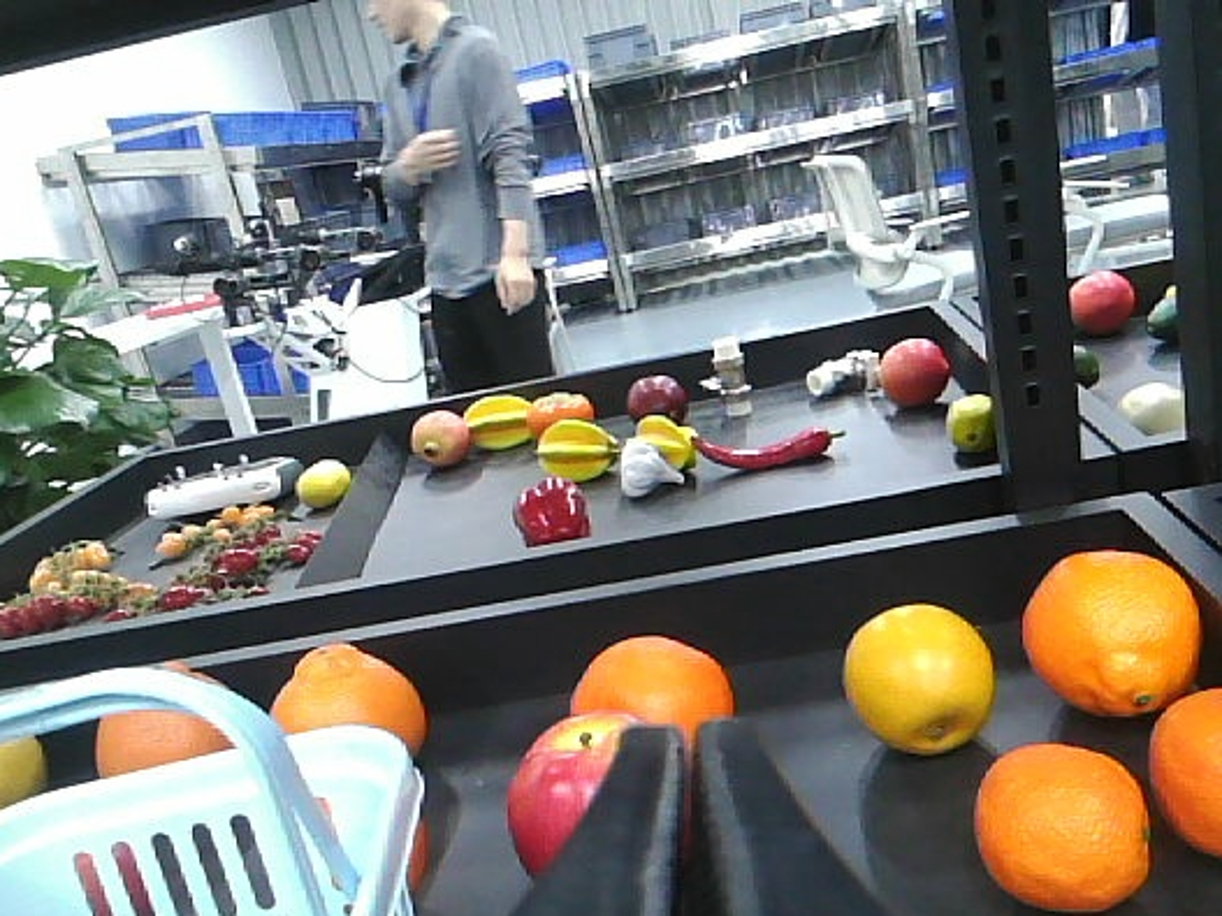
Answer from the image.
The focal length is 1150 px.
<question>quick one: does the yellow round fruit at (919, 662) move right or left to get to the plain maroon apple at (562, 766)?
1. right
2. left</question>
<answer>2</answer>
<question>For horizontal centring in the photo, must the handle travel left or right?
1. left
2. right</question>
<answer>2</answer>
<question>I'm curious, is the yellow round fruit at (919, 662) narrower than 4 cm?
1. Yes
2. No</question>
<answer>2</answer>
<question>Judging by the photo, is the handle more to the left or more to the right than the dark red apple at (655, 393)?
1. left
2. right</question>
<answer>1</answer>
